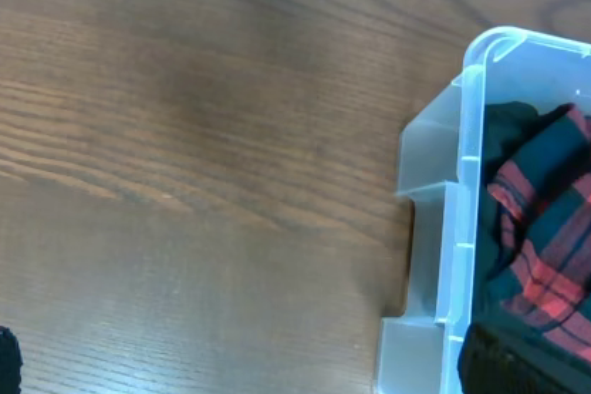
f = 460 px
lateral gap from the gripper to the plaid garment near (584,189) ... Right 0.230 metres
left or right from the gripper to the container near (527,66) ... Right
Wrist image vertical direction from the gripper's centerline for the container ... Up
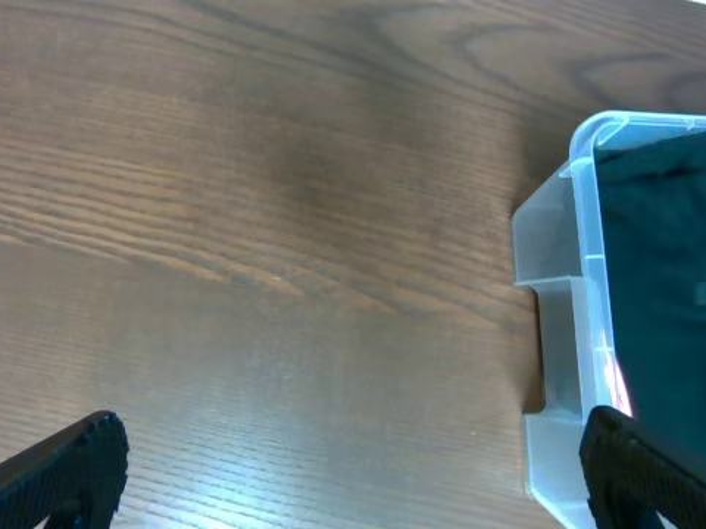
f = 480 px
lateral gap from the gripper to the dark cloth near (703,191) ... Right 0.210 metres
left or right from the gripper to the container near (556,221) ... Right
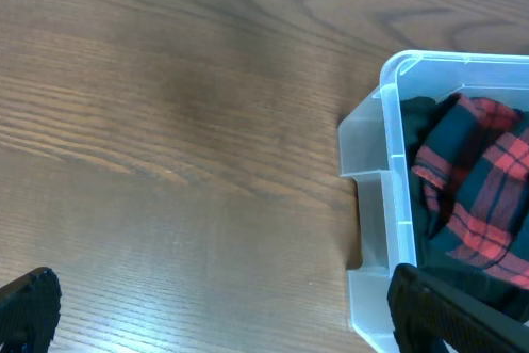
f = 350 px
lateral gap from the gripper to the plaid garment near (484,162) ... Right 0.233 metres
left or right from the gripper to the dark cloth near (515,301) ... Right
